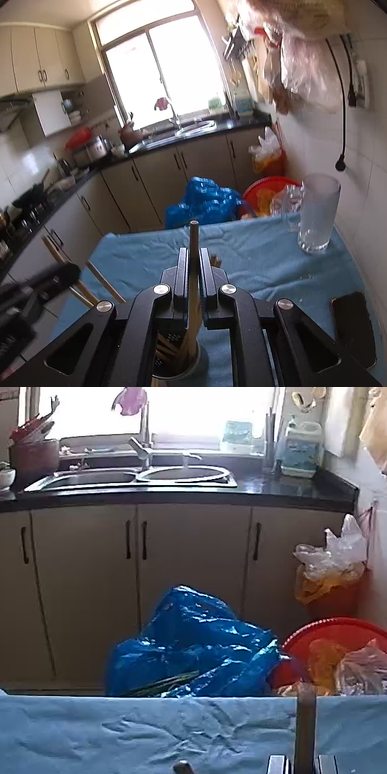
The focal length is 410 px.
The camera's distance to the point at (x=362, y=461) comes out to 1.3 meters.
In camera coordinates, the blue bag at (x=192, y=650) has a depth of 0.8 meters.
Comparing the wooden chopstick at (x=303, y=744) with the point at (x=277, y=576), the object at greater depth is the point at (x=277, y=576).
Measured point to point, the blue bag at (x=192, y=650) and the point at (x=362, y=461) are 0.9 meters apart.
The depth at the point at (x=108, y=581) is 1.4 meters.
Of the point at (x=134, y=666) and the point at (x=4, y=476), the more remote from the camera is the point at (x=4, y=476).
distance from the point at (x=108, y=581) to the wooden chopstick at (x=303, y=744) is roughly 1.3 meters
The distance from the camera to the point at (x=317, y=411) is 1.6 meters.
